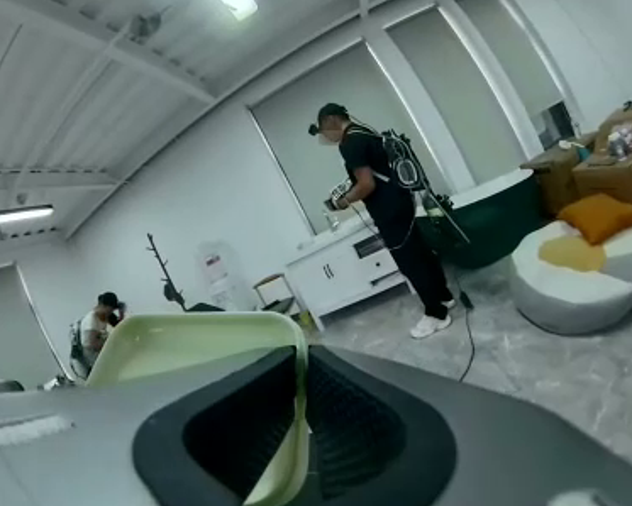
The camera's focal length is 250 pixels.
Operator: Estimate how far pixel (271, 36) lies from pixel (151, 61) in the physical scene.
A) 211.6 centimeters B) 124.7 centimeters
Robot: B
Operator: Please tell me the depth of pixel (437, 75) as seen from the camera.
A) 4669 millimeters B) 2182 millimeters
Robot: B
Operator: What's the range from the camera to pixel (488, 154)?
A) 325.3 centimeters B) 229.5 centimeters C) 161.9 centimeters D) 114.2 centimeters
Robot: B
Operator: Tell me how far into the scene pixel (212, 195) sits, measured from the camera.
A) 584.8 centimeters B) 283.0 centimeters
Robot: B
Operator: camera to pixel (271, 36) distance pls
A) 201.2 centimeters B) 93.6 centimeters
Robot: A
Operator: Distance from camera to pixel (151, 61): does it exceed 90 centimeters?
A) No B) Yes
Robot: B
